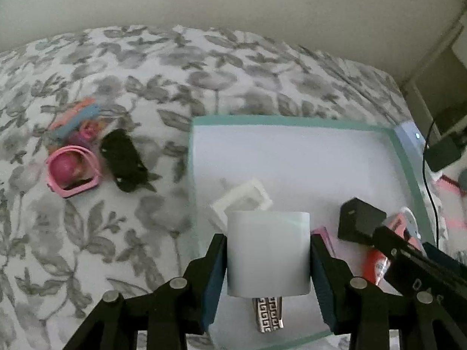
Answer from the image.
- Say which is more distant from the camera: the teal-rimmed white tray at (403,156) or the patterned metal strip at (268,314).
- the teal-rimmed white tray
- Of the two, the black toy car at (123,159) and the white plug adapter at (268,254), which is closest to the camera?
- the white plug adapter
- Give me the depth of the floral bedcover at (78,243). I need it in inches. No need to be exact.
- 7 in
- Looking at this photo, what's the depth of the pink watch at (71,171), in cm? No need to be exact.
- 18 cm
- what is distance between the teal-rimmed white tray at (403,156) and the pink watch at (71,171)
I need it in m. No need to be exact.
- 0.43 m
